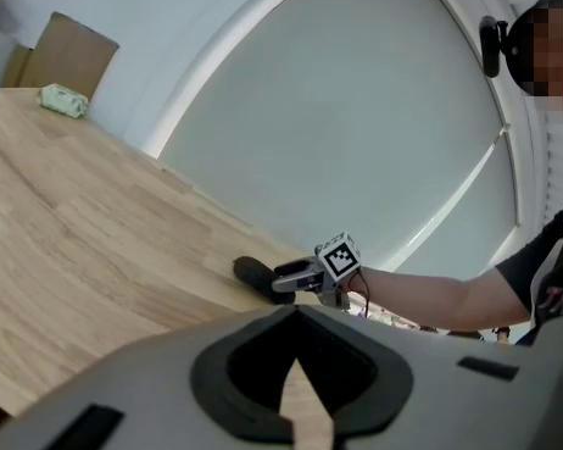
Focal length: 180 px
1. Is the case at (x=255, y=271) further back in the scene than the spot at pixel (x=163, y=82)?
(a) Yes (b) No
(b)
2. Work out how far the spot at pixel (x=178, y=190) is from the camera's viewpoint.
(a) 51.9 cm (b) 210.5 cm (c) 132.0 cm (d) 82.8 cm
(a)
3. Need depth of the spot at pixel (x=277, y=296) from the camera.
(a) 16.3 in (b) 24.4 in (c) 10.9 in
(a)
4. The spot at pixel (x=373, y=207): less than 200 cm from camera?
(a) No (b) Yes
(b)
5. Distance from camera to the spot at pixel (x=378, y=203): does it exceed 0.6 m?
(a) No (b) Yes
(b)
